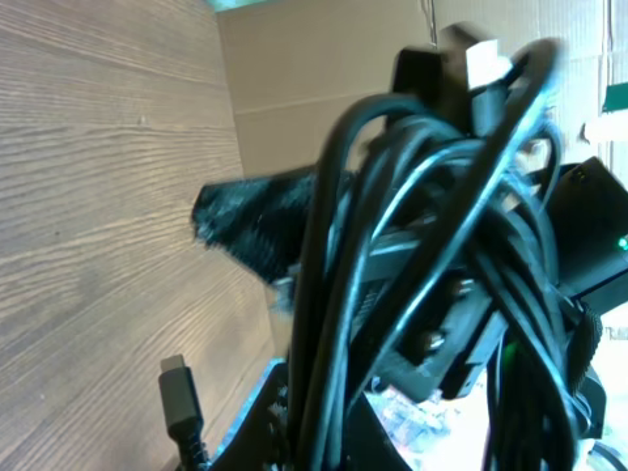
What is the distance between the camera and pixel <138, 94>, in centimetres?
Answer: 61.4 centimeters
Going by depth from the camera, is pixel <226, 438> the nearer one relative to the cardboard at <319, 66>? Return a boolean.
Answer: true
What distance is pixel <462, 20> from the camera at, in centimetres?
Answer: 80.8 centimeters
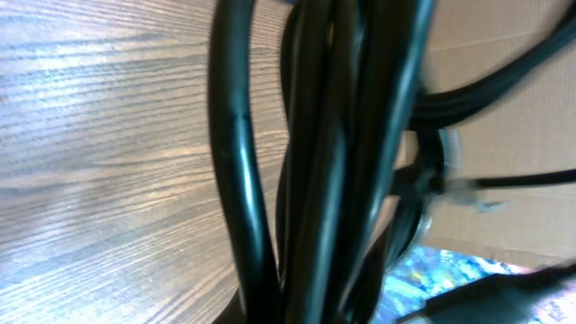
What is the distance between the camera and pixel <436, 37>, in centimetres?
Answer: 80.3 centimeters
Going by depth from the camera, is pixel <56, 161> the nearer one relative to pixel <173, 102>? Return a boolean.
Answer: true
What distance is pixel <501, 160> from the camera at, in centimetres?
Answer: 76.4 centimeters
